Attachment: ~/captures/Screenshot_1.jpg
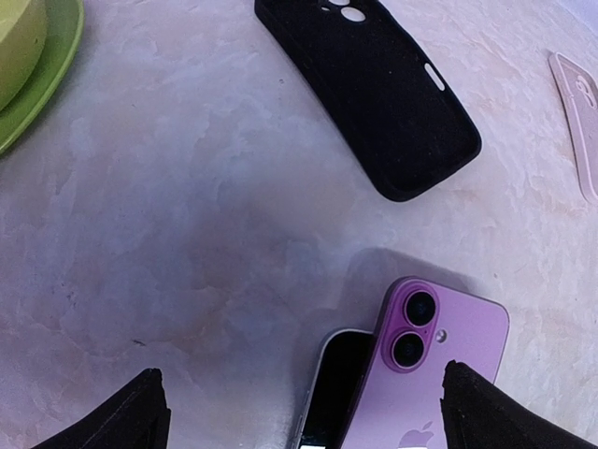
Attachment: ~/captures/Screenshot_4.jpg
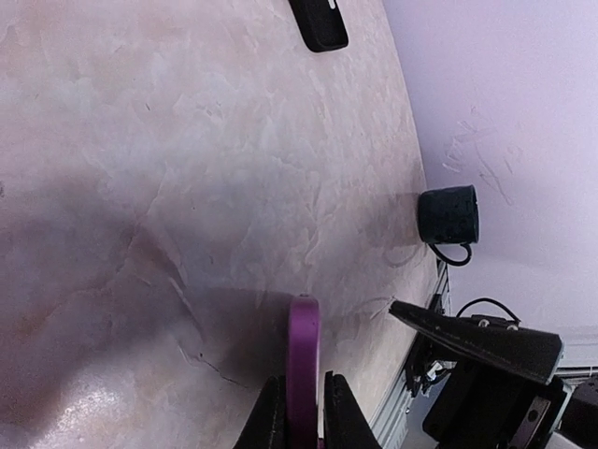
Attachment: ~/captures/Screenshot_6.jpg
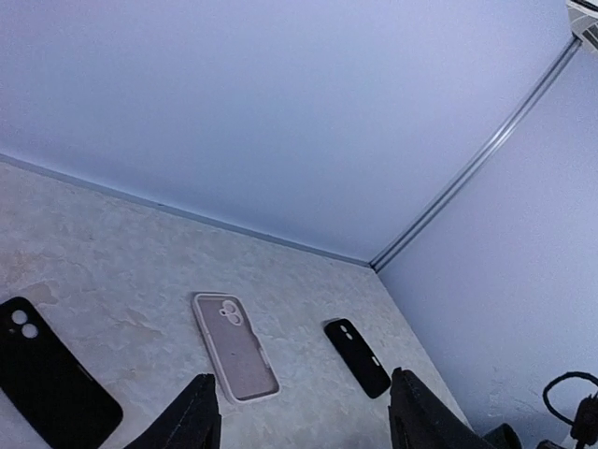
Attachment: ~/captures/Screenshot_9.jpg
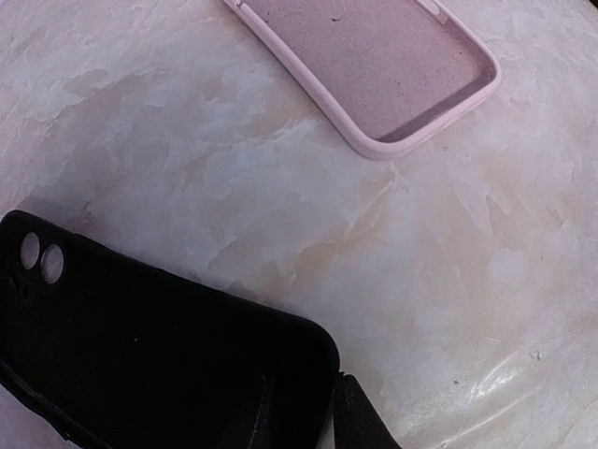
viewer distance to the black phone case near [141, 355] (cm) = 9.7
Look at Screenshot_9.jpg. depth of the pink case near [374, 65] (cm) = 11.8
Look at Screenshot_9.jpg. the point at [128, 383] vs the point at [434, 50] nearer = point at [128, 383]
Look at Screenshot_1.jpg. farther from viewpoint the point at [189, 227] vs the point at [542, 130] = point at [542, 130]
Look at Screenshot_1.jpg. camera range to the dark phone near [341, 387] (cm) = 12.5
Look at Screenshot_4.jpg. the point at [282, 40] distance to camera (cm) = 22.1
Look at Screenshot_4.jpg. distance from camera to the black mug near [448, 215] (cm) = 44.1
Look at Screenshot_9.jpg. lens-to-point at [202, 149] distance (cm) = 11.7
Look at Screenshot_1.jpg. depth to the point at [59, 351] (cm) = 11.7
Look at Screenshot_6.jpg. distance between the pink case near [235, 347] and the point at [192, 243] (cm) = 17.9
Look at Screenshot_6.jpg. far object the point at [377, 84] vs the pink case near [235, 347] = point at [377, 84]
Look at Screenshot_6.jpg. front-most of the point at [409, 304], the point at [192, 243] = point at [192, 243]
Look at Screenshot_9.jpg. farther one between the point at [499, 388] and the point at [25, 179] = point at [25, 179]
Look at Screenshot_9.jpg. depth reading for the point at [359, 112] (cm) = 11.4
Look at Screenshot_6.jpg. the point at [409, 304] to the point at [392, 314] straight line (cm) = 13.6
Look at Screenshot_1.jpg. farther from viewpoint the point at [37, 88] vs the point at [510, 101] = point at [510, 101]
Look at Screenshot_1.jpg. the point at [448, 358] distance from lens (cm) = 12.8
